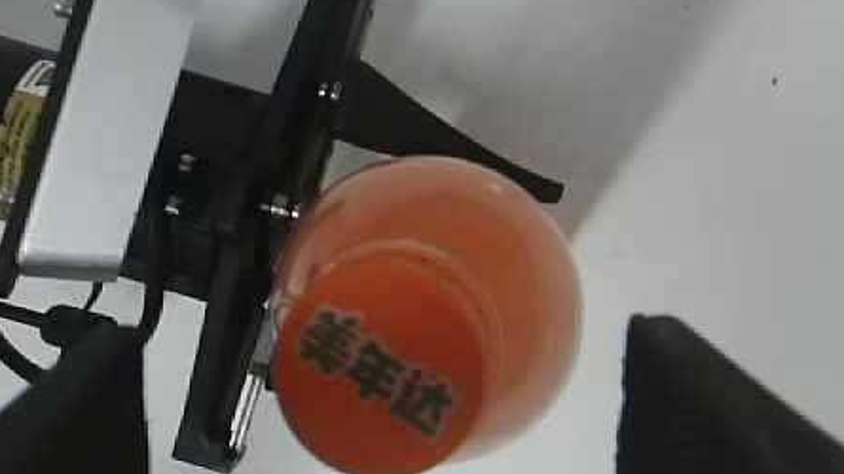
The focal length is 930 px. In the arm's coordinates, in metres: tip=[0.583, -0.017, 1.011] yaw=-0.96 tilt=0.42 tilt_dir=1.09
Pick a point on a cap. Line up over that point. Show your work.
Cap: pixel (382, 368)
Going straight down, the gripper lands at: (386, 393)
Offset right in the picture ≈ 0.000 m
Offset up in the picture ≈ 0.004 m
Picture right, in the arm's axes = (cos(yaw), sin(yaw)) = (cos(-0.96), sin(-0.96)) = (0.574, -0.819)
Picture up, in the arm's axes = (-sin(yaw), cos(yaw)) = (0.819, 0.574)
Move = offset right * picture right + offset up * picture up = 0.000 * (0.574, -0.819) + 0.004 * (0.819, 0.574) = (0.003, 0.002) m
New position = tip + move = (0.583, -0.017) + (0.003, 0.002) = (0.586, -0.015) m
Length of the move = sqrt(0.003^2 + 0.002^2) = 0.004 m
Lined up before moving (within 0.02 m)? 0.004 < 0.02, so yes
